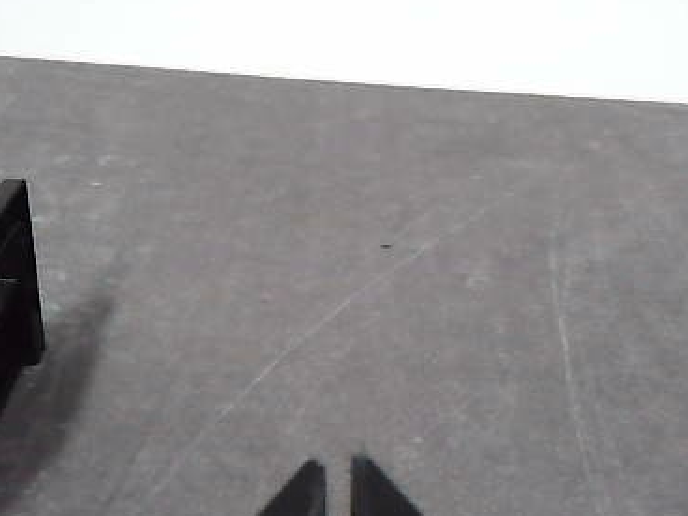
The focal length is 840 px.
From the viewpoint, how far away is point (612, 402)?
0.36 metres

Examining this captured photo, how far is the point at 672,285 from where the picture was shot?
460mm

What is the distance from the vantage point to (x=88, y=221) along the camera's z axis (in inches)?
18.23

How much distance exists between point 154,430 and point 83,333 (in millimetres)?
73

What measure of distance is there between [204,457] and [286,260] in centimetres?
15.5

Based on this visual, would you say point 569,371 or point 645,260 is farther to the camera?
point 645,260

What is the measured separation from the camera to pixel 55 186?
49.7 cm

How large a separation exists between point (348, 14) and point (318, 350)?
0.40m

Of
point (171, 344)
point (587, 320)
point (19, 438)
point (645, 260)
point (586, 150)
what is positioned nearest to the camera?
point (19, 438)

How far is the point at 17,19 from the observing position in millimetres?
690

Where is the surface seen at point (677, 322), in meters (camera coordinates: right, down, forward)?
(0.167, 0.032, 0.424)

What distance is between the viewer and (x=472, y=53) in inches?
28.16

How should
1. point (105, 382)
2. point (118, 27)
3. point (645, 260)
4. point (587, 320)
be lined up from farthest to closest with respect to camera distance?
point (118, 27) > point (645, 260) > point (587, 320) > point (105, 382)

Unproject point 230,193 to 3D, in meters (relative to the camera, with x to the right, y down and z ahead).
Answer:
(-0.069, -0.039, 0.511)

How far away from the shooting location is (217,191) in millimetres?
512

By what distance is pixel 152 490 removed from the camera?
0.29 meters

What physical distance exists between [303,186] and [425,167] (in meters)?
0.10

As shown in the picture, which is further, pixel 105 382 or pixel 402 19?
pixel 402 19

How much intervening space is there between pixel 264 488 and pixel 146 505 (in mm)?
41

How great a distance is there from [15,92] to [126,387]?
374mm

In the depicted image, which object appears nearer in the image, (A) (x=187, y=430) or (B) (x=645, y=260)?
(A) (x=187, y=430)

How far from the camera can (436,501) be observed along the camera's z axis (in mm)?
300

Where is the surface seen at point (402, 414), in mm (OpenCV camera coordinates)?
(24, 64, 341)
